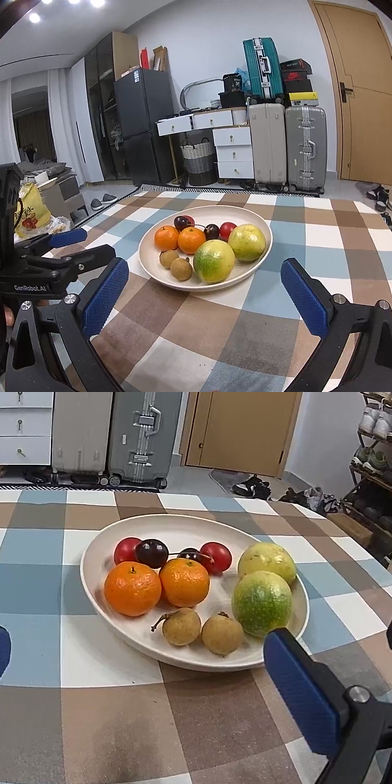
### For the yellow-green fruit at (x=267, y=562) and the green fruit at (x=261, y=603), which is farther from the camera? Format: JSON
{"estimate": "yellow-green fruit"}

### For point (x=362, y=448) and the checked table at (x=26, y=576), which is farther from the camera? Format: JSON
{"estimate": "point (x=362, y=448)"}

### For the white plate at (x=95, y=571) and point (x=87, y=534), which is farther from the camera? Format: JSON
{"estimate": "point (x=87, y=534)"}

### For point (x=193, y=438) and point (x=27, y=696), which is farther from the camera? Format: JSON
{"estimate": "point (x=193, y=438)"}

### For point (x=152, y=700) and point (x=14, y=515), which is farther from the camera? Format: JSON
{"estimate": "point (x=14, y=515)"}

### i need the depth for point (x=106, y=607)
Give it in centimetres. Format: JSON
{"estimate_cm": 22.6}

